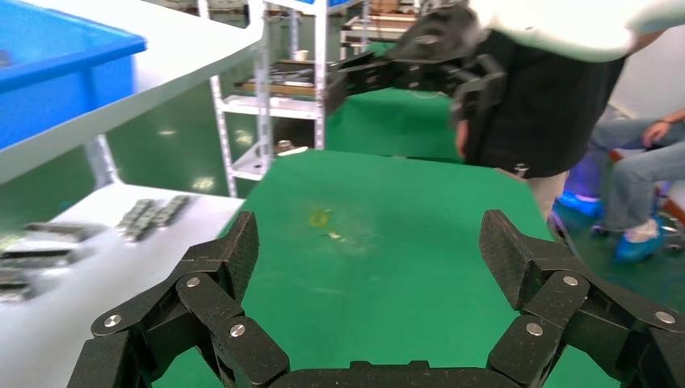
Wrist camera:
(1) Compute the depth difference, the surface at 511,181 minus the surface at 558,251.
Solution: by 23.0 inches
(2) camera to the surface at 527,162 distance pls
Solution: The surface at 527,162 sits about 31.9 inches away.
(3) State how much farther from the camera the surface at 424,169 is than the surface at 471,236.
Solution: The gap is 6.4 inches.
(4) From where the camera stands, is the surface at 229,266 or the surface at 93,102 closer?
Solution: The surface at 229,266.
